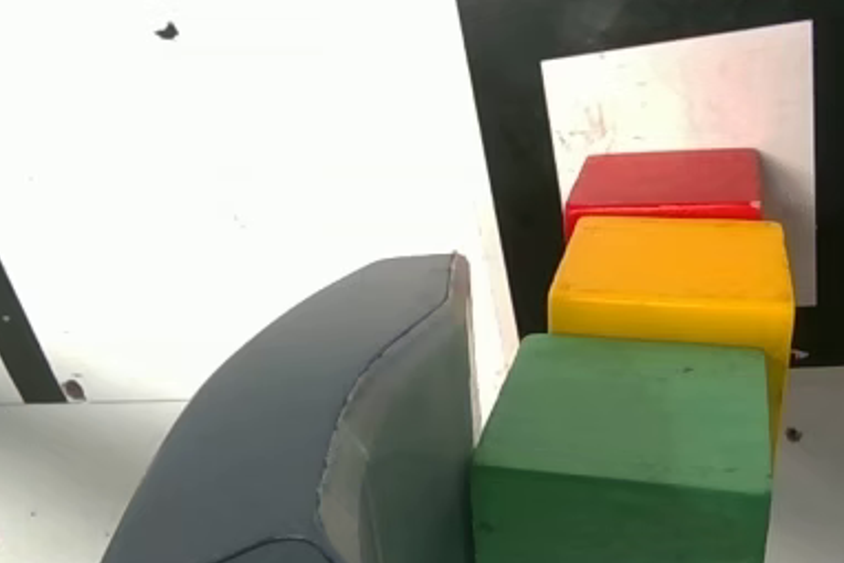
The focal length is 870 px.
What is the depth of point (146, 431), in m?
0.304
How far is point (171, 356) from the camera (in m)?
0.284
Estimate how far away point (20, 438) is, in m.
0.323
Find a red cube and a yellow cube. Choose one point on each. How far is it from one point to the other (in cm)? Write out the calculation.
Red cube: at (652, 182), depth ≈ 19.1 cm
Yellow cube: at (637, 277), depth ≈ 15.2 cm
Difference across the image ≈ 2.7 cm
Depth difference = 19.1 - 15.2 = 3.9 cm
Straight-line distance = sqrt(difference across the image^2 + depth difference^2) = sqrt(2.7^2 + 3.9^2) = 4.7 cm
